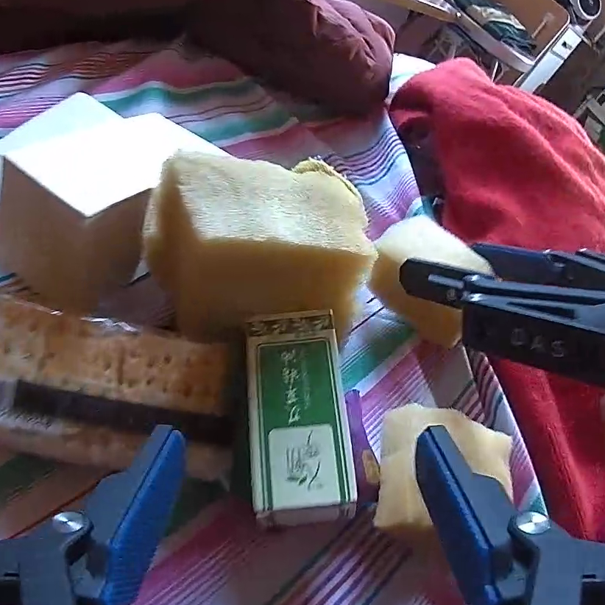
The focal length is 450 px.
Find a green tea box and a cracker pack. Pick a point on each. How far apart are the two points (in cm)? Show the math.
Green tea box: at (300, 423), depth: about 14.0 cm
Cracker pack: at (76, 379), depth: about 13.4 cm
Gap in the image plane: about 7.4 cm
Depth gap = 14.0 - 13.4 = 0.6 cm
Straight-line distance = sqrt(gap in the image plane^2 + depth gap^2) = sqrt(7.4^2 + 0.6^2) = 7.4 cm
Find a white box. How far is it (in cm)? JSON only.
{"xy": [83, 210], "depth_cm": 13.4}
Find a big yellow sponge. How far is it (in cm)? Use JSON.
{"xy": [252, 239], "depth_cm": 14.1}
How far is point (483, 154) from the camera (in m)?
0.316
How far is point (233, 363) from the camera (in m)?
0.163
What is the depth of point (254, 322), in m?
0.165
